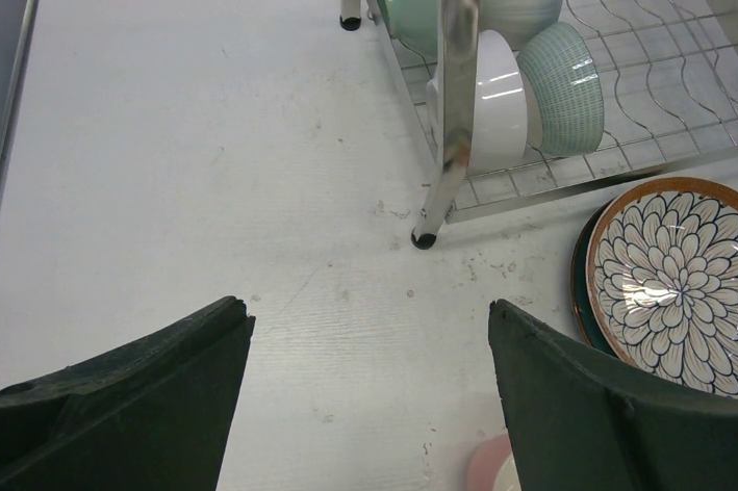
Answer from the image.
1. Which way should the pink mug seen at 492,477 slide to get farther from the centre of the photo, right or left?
right
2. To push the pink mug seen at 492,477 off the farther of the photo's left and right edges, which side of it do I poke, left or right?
right
